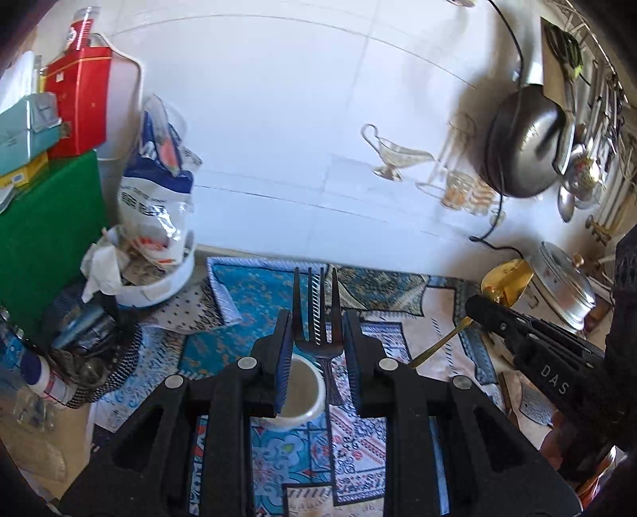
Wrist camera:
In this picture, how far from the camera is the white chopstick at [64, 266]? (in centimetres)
not in view
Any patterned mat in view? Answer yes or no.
yes
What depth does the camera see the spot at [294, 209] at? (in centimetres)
40.7
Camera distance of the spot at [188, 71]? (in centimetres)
24.4
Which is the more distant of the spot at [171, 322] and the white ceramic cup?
spot at [171, 322]
